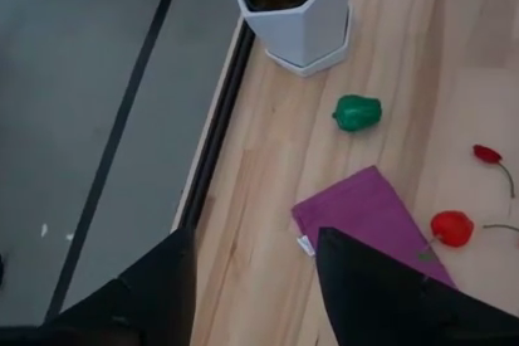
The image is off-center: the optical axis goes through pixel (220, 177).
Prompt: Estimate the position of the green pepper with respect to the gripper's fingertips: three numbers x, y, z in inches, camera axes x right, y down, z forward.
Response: 6.2, -4.0, 15.2

